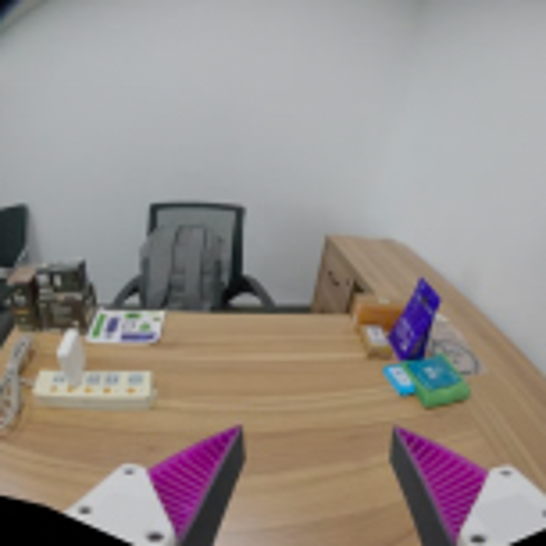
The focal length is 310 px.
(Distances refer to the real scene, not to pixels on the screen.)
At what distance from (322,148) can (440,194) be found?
725mm

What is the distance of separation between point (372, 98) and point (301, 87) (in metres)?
0.440

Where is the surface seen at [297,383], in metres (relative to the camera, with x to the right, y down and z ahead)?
(0.047, 0.222, 0.604)

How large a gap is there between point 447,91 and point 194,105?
1.328m

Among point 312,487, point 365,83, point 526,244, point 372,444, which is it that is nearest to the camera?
point 312,487

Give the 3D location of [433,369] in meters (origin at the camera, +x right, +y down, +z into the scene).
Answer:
(0.375, 0.222, 0.641)

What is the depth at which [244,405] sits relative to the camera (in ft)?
1.771

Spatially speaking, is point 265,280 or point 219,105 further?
point 265,280

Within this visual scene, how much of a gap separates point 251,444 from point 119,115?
1741mm

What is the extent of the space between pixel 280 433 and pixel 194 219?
3.219 ft

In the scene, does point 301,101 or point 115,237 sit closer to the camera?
point 301,101

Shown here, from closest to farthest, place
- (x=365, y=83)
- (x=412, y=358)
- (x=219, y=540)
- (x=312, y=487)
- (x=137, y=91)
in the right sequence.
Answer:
(x=219, y=540)
(x=312, y=487)
(x=412, y=358)
(x=137, y=91)
(x=365, y=83)

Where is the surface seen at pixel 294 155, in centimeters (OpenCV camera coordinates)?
(10.3, -68.0, 170.7)

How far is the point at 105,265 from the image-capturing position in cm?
175.1

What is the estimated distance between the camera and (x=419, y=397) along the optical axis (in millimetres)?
576

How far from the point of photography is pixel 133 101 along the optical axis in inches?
55.14

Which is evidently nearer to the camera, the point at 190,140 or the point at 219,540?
the point at 219,540

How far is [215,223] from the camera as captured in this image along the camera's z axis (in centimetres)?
128.2

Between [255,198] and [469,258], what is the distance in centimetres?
118.4

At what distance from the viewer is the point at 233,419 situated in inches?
19.93

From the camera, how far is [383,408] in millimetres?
557

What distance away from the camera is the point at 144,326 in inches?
27.99

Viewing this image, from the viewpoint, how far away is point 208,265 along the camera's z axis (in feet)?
3.829
